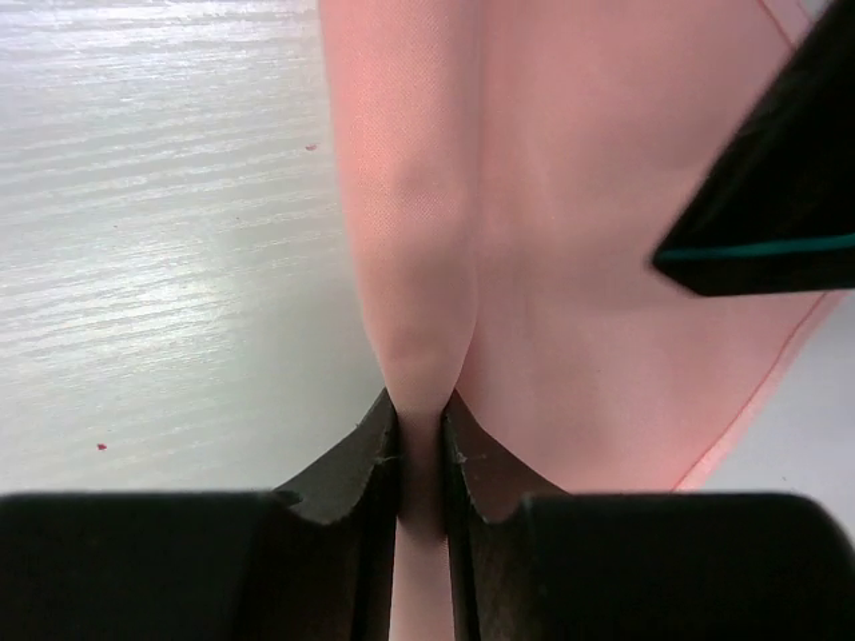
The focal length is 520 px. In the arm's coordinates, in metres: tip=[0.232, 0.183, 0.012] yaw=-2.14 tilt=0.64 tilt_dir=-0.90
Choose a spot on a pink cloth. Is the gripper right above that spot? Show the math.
Pink cloth: at (524, 143)
Going straight down, the gripper lands at: (418, 394)
Error right in the image: about 0.031 m
Error up in the image: about 0.068 m
Image right, in the arm's axes = (cos(yaw), sin(yaw)) = (cos(-2.14), sin(-2.14)) = (-0.539, -0.842)
Image up, in the arm's axes = (-sin(yaw), cos(yaw)) = (0.842, -0.539)
Move = error right * image right + error up * image up = 0.031 * (-0.539, -0.842) + 0.068 * (0.842, -0.539) = (0.041, -0.063) m
Target = tip + move = (0.232, 0.183) + (0.041, -0.063) = (0.273, 0.120) m
Length of the move = sqrt(0.041^2 + (-0.063)^2) = 0.075 m
Lined up (within 0.02 m)? 0.075 >= 0.02, so no
